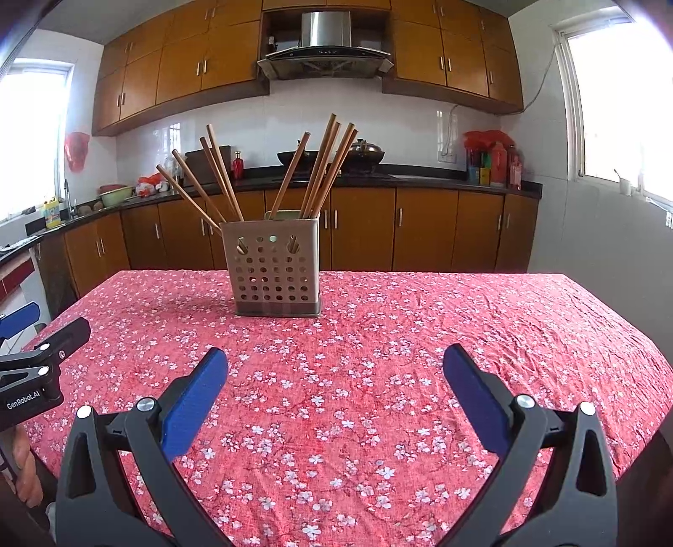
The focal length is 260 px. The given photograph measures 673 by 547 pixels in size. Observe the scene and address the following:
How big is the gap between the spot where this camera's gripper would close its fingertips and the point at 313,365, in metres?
0.167

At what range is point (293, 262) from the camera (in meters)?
0.342

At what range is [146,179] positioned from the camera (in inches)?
67.18

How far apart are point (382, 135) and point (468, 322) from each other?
187.1cm

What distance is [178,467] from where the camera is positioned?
141 mm

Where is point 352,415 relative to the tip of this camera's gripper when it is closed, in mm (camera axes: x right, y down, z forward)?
(15, 96, 86)

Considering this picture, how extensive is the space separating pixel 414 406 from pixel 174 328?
340 mm

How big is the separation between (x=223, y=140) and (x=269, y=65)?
29.19 inches

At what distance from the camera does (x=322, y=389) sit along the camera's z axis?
0.248m

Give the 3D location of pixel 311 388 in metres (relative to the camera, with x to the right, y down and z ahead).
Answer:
(-0.025, 0.118, 0.248)

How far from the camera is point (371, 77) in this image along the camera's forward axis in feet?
5.233

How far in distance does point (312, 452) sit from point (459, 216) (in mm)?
1635

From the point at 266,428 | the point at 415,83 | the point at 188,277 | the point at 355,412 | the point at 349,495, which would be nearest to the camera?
the point at 349,495

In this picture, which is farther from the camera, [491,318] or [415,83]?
[415,83]

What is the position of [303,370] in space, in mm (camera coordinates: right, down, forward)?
(-36, 107, 272)

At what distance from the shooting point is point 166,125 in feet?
5.440

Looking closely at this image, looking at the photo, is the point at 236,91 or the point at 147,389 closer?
the point at 147,389

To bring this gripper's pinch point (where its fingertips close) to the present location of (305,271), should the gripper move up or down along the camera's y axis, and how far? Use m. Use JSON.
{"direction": "up", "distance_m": 0.039}

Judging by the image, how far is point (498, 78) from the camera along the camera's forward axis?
1.278m

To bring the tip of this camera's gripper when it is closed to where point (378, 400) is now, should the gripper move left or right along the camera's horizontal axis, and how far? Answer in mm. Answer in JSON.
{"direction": "right", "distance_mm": 41}

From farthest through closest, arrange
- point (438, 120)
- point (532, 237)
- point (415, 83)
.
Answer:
point (438, 120)
point (532, 237)
point (415, 83)

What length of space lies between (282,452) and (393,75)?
1.970 metres

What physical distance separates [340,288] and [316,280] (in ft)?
0.374

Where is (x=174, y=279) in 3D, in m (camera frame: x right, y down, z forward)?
(-0.351, 0.013, 0.487)

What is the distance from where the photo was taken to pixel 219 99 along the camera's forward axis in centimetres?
154.2

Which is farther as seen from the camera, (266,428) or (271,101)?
(271,101)

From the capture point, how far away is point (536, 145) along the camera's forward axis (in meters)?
1.367
